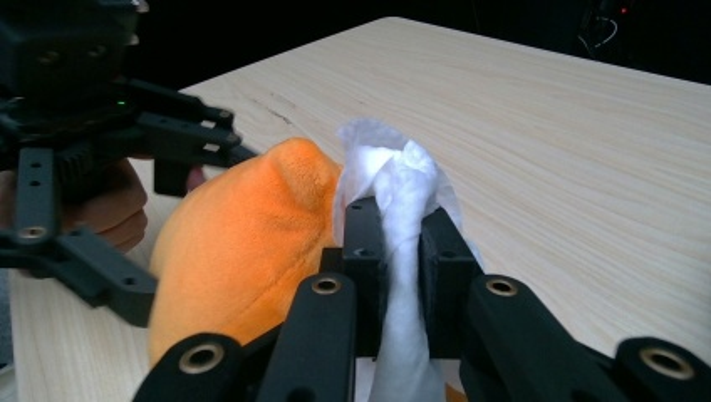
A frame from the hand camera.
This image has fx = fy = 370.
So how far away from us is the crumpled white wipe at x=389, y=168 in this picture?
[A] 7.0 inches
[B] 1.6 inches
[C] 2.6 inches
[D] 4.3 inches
[D] 4.3 inches
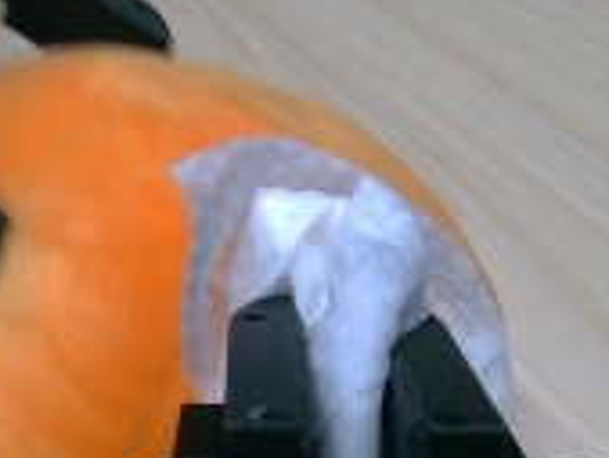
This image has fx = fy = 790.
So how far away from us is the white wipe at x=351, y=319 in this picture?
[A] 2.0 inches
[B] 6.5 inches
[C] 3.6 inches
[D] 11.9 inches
[C] 3.6 inches
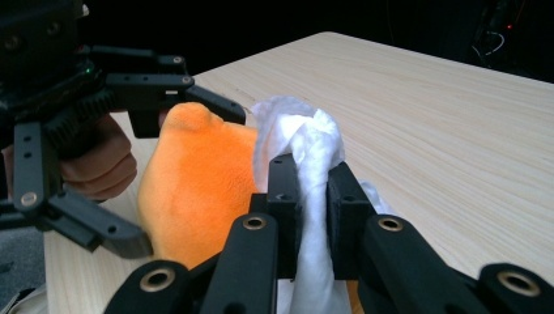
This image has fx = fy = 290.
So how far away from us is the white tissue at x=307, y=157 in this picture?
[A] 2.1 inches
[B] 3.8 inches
[B] 3.8 inches
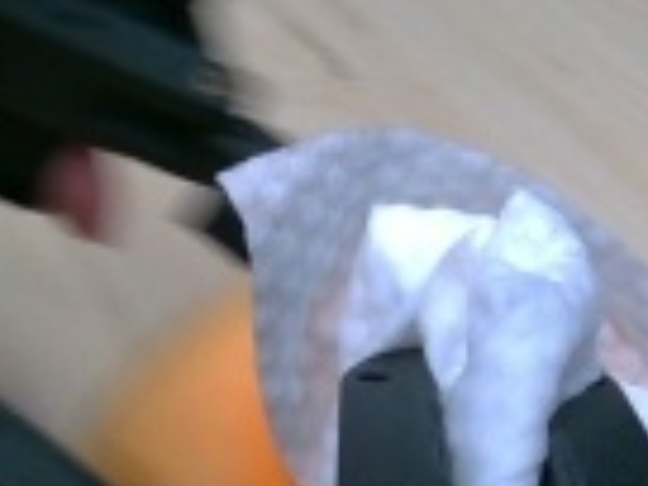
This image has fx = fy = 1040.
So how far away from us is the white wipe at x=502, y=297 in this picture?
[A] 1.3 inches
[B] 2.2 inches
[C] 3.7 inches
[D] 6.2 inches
[C] 3.7 inches
